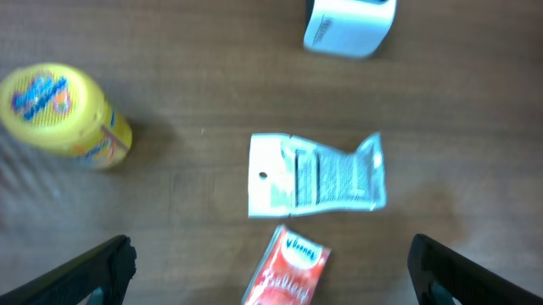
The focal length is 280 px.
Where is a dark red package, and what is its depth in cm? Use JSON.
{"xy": [291, 266], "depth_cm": 22.9}
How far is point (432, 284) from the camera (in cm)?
8.1
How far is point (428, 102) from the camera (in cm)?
34.1
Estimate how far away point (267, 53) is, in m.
0.317
